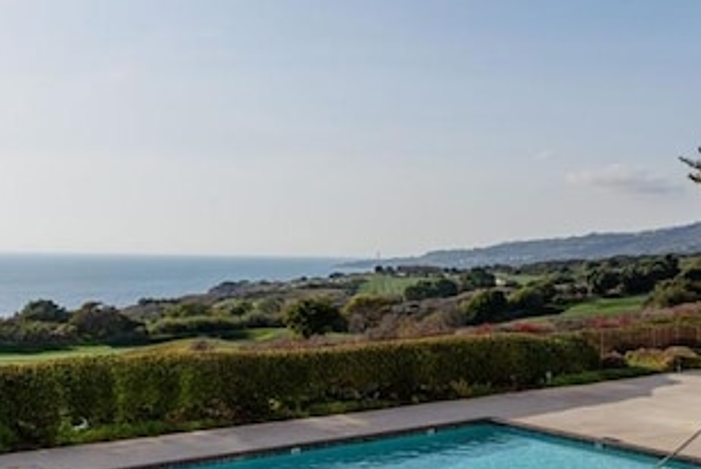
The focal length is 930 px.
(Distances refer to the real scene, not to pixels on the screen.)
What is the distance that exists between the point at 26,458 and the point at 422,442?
5.99 m

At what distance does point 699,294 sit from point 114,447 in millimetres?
31834

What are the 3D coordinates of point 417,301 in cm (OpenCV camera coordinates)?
(315, 312, 4320)

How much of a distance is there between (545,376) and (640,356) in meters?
4.36

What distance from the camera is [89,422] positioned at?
1575 centimetres

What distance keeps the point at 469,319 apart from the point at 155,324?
12.0 m

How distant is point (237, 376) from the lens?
16.8m

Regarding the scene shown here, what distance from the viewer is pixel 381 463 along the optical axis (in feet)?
46.9

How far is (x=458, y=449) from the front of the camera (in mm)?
15156

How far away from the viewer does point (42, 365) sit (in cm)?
1532

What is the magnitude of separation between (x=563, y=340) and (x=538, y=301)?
21.1 meters

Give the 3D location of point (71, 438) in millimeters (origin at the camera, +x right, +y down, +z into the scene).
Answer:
(-4273, 3172, 15163)

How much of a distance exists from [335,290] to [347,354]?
48.3 meters

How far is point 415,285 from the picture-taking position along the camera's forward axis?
56614 millimetres

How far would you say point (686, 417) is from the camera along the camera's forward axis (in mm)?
16110

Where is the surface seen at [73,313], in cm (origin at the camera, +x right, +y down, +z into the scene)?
(-1099, 319, 3940)

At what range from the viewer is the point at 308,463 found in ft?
46.5

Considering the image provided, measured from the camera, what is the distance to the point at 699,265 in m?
53.5
